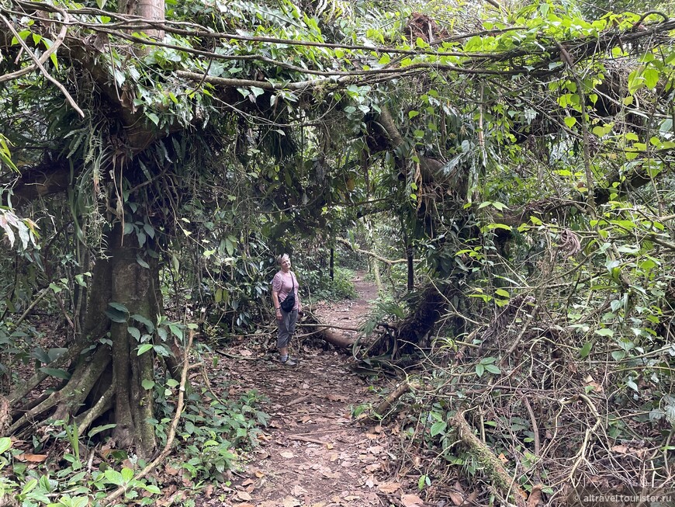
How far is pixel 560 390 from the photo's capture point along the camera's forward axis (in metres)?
3.12

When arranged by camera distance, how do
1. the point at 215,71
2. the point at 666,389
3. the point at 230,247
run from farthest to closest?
the point at 230,247, the point at 215,71, the point at 666,389

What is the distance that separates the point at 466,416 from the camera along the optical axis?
143 inches

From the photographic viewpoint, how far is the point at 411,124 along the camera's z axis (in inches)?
195

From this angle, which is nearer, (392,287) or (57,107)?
(57,107)

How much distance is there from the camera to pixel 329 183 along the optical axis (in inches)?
218

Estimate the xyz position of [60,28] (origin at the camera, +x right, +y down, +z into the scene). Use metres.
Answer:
(-1.68, -1.36, 2.50)

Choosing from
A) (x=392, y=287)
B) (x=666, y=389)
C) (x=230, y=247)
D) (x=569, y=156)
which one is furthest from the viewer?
(x=392, y=287)

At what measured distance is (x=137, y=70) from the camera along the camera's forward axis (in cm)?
300

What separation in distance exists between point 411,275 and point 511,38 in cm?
427

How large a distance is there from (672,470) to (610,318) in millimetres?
945

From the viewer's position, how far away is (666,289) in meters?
2.81

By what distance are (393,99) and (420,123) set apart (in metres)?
0.53

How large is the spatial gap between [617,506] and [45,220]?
518 cm

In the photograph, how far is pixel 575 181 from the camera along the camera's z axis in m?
4.17

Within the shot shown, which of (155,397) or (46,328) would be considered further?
(46,328)

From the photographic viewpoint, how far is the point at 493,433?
3.49m

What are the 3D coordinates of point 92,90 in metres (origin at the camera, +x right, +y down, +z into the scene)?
(-1.78, -1.18, 2.99)

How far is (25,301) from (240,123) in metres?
3.59

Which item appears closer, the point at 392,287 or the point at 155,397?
the point at 155,397

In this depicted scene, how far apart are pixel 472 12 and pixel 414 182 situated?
2.83 m

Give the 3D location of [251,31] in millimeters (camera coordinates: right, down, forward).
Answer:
(-822, -2128, 3953)

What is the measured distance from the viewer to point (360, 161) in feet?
17.1
